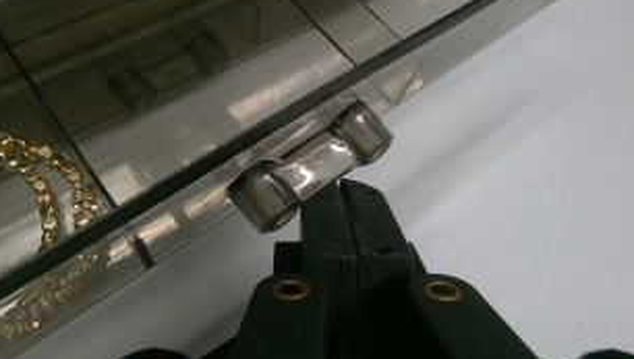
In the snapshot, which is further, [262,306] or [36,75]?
[36,75]

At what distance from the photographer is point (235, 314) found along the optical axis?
0.128 m

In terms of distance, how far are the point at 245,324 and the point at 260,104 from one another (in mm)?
109

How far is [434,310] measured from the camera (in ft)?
0.222

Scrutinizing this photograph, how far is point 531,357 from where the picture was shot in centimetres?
5.8

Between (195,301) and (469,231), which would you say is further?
(469,231)

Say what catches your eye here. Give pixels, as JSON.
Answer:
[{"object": "clear latch", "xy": [311, 164]}]

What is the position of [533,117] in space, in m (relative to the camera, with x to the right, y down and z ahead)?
(0.084, -0.024, 0.179)

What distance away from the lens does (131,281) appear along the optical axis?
0.126 metres

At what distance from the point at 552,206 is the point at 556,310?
37 millimetres

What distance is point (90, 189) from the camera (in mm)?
119

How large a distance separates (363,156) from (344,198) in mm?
14

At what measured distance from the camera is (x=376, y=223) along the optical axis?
0.289 ft

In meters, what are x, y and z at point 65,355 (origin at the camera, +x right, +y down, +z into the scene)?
(-0.067, 0.047, 0.116)

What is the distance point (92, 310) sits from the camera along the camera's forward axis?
0.122m

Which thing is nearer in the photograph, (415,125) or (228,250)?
(228,250)

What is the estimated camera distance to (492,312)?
67mm

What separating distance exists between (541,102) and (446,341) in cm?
15.2
